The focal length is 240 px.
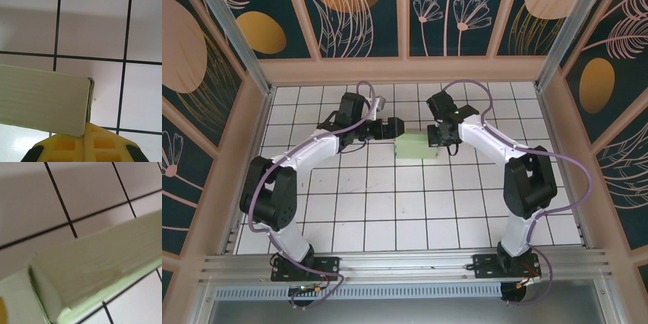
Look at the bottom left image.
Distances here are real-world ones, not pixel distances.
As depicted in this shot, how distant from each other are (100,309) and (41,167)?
16.9 cm

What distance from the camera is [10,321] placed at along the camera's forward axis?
22.1cm

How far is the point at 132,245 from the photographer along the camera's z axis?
0.534 feet

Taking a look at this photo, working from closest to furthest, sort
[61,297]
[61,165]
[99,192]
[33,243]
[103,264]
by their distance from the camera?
[61,297] < [103,264] < [33,243] < [61,165] < [99,192]

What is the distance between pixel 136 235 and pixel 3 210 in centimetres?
13.5

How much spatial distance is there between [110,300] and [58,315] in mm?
164

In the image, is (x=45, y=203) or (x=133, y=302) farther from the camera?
(x=133, y=302)

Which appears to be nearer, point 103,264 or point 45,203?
point 103,264

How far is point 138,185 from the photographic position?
0.34 m

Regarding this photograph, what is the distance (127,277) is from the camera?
0.14 meters

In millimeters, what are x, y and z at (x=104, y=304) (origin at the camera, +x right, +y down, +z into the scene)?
(28, 69, 279)

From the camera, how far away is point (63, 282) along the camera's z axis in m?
0.13

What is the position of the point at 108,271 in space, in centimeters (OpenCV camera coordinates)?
(1.6, 1.6, 14.3)

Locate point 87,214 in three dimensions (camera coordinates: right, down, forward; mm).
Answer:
(8, -34, 288)

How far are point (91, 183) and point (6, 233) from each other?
12.2 centimetres

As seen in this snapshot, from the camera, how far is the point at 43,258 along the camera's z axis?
0.14m

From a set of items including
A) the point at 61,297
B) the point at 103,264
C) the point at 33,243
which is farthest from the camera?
the point at 33,243

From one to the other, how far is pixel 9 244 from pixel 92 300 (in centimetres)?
12.9

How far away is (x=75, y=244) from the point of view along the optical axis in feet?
0.50

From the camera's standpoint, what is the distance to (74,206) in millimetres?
281

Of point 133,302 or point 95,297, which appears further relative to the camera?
point 133,302

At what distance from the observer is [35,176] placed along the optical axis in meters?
0.26
